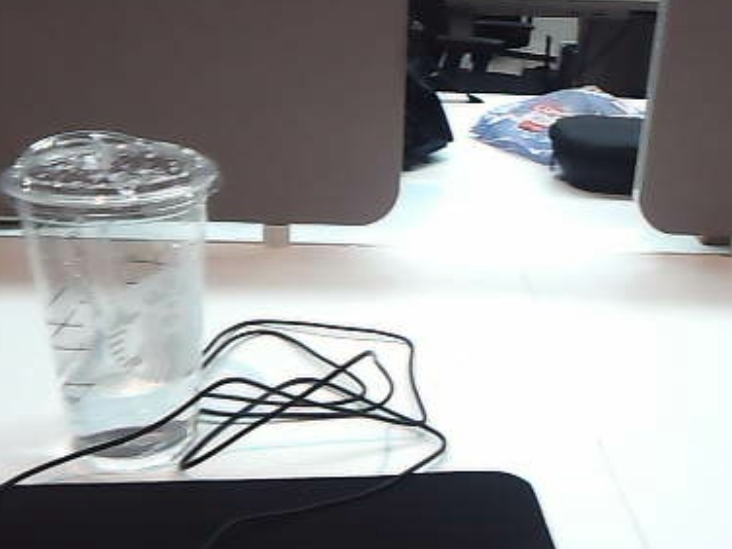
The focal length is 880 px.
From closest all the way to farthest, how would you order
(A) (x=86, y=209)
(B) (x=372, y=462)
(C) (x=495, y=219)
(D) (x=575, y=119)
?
(A) (x=86, y=209) < (B) (x=372, y=462) < (C) (x=495, y=219) < (D) (x=575, y=119)

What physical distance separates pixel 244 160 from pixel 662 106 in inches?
13.30

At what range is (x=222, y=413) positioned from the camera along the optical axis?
0.492 metres

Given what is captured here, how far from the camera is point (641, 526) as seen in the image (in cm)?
41.1

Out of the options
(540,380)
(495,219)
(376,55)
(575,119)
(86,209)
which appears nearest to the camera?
(86,209)

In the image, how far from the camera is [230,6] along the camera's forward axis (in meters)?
0.656

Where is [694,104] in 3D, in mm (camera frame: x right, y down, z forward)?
(263, -137, 696)

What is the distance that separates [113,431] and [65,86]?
0.337m

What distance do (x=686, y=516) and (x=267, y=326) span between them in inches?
11.62

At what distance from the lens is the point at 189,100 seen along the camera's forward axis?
2.245 feet

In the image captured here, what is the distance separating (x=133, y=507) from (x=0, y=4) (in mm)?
415

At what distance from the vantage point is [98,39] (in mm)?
664

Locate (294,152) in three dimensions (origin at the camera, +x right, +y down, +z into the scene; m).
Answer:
(-0.056, -0.097, 0.705)

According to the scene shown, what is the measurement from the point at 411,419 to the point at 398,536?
0.337 feet

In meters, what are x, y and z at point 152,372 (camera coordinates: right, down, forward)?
(-0.101, 0.047, 0.431)

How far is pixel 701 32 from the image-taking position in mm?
672

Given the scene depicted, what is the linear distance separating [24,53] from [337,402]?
37.0 cm

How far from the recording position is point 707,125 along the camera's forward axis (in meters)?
0.704

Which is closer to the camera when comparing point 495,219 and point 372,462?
point 372,462

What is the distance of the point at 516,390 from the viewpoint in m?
0.528

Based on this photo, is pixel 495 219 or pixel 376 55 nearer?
pixel 376 55

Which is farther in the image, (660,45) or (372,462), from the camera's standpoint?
(660,45)

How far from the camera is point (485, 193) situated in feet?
2.968
